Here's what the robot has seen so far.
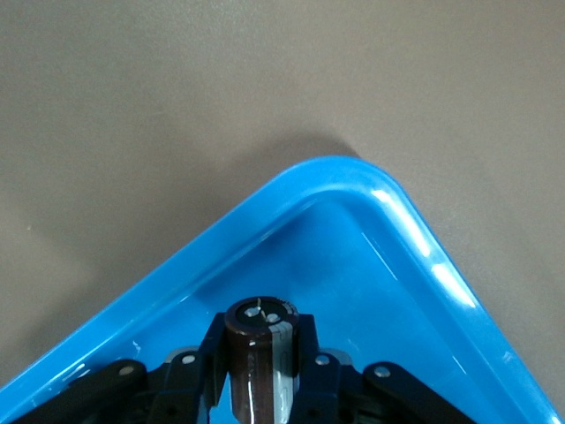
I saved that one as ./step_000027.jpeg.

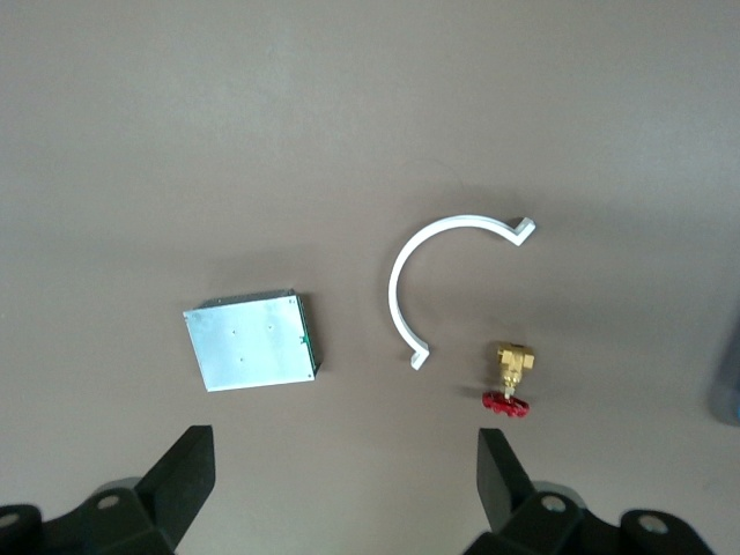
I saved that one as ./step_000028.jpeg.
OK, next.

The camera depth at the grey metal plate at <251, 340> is 0.489 m.
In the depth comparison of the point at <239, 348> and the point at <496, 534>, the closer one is the point at <496, 534>.
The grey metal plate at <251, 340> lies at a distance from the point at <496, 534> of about 0.432 m.
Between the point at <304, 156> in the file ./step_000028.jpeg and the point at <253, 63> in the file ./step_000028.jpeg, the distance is 0.103 m.
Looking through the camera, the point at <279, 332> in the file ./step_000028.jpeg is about 0.484 m away.
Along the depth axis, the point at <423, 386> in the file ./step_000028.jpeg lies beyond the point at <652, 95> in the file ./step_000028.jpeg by 0.104 m.
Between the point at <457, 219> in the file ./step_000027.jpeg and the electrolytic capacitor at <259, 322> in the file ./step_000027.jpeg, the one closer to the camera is the electrolytic capacitor at <259, 322> in the file ./step_000027.jpeg.
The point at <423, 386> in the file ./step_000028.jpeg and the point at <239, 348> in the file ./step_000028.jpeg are 0.215 m apart.
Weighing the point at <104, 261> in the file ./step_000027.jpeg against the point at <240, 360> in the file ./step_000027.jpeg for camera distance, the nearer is the point at <240, 360> in the file ./step_000027.jpeg.
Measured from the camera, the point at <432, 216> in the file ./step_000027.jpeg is 0.171 m away.
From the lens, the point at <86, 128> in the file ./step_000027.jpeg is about 0.163 m away.
